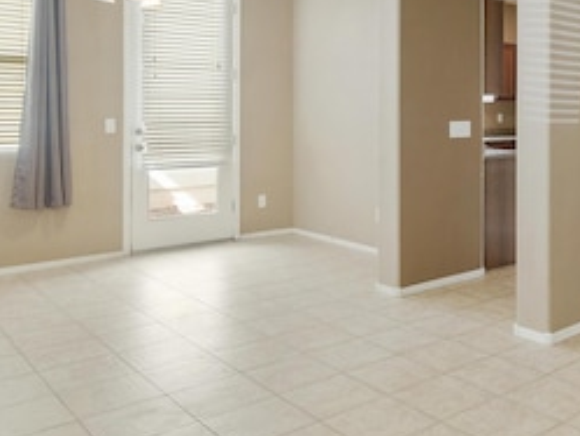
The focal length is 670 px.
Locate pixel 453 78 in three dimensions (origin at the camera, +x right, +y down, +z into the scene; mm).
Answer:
(1146, -985, 4554)

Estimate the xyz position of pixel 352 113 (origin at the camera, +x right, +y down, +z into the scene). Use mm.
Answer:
(571, -941, 5991)

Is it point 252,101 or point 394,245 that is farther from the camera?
point 252,101

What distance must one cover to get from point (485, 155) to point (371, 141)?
1.14 metres

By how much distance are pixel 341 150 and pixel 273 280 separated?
1.59 meters

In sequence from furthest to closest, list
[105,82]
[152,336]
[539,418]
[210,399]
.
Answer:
[105,82] > [152,336] > [210,399] > [539,418]

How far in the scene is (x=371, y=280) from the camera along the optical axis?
4965mm

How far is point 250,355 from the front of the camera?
12.1 feet

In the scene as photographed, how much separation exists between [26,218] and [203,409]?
10.7ft

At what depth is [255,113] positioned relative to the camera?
6.64 m

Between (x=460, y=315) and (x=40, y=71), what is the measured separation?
3653 millimetres

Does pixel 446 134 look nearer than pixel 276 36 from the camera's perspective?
Yes

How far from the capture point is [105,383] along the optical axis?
11.5 feet

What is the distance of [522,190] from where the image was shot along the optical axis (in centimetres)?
346

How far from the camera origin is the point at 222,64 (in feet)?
21.2

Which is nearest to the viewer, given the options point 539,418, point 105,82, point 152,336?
point 539,418

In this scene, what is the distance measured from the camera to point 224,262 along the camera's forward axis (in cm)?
586

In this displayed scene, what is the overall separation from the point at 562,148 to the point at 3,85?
422cm

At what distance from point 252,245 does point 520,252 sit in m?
3.29

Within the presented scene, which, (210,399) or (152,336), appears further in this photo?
(152,336)

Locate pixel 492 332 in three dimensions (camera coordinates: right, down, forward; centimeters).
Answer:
(114, 65, 371)

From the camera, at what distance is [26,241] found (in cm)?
585

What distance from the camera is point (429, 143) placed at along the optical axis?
14.8ft
